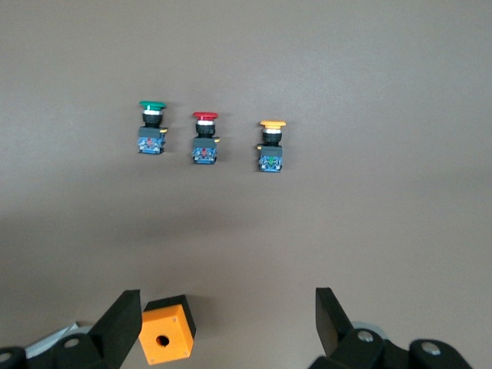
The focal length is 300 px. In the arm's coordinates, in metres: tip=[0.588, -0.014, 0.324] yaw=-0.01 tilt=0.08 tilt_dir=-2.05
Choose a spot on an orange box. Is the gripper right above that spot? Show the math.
Orange box: pixel (166, 337)
Where the gripper would land: (246, 184)
Offset right in the picture ≈ -0.136 m
Offset up in the picture ≈ -0.249 m
Picture right, in the arm's axes = (cos(yaw), sin(yaw)) = (cos(-0.01), sin(-0.01)) = (1.000, -0.010)
Picture up, in the arm's axes = (-sin(yaw), cos(yaw)) = (0.010, 1.000)
Move = offset right × picture right + offset up × picture up = -0.136 × (1.000, -0.010) + (-0.249) × (0.010, 1.000) = (-0.138, -0.248) m
Target = tip + move = (0.588, -0.014) + (-0.138, -0.248) = (0.450, -0.262) m
Distance to move = √((-0.138)² + (-0.248)²) = 0.284 m
Lined up (within 0.02 m)? 0.284 ≥ 0.02, so no
